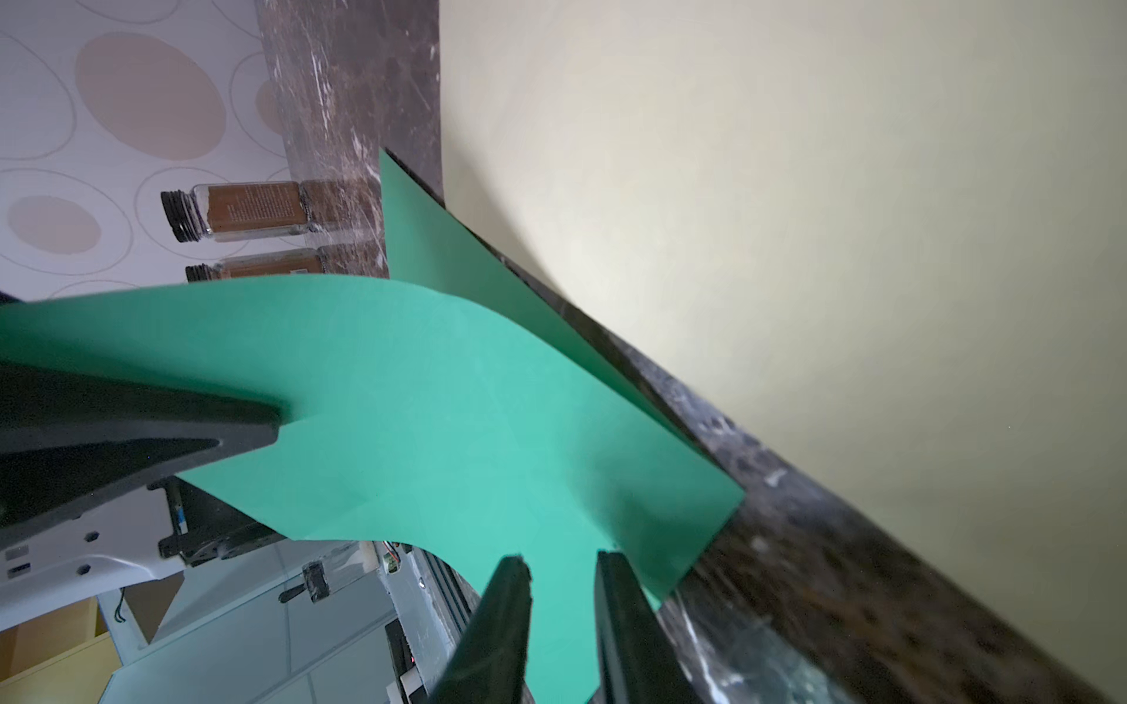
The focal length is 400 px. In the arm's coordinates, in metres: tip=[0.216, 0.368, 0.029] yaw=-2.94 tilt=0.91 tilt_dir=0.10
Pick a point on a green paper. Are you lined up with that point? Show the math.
Green paper: at (455, 443)
Going straight down, the gripper lands at: (602, 545)
Gap right in the picture ≈ -0.059 m
Gap up in the picture ≈ 0.003 m
Picture right, in the arm's axes = (cos(yaw), sin(yaw)) = (cos(-2.94), sin(-2.94)) = (-0.980, -0.200)
Picture up, in the arm's axes = (-sin(yaw), cos(yaw)) = (0.200, -0.980)
Move = gap right × picture right + gap up × picture up = -0.059 × (-0.980, -0.200) + 0.003 × (0.200, -0.980) = (0.058, 0.009) m
New position = tip + move = (0.216, 0.368) + (0.058, 0.009) = (0.274, 0.377) m
Length of the move = √(0.058² + 0.009²) = 0.059 m
Lined up (within 0.02 m)? 0.059 ≥ 0.02, so no
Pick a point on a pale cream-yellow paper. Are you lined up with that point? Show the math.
Pale cream-yellow paper: at (819, 194)
Going straight down, the gripper lands at: (602, 545)
Gap right in the picture ≈ 0.033 m
Gap up in the picture ≈ 0.081 m
Picture right, in the arm's axes = (cos(yaw), sin(yaw)) = (cos(-2.94), sin(-2.94)) = (-0.980, -0.200)
Picture up, in the arm's axes = (-sin(yaw), cos(yaw)) = (0.200, -0.980)
Move = gap right × picture right + gap up × picture up = 0.033 × (-0.980, -0.200) + 0.081 × (0.200, -0.980) = (-0.016, -0.086) m
New position = tip + move = (0.216, 0.368) + (-0.016, -0.086) = (0.200, 0.282) m
Length of the move = √((-0.016)² + (-0.086)²) = 0.087 m
Lined up (within 0.02 m)? 0.087 ≥ 0.02, so no
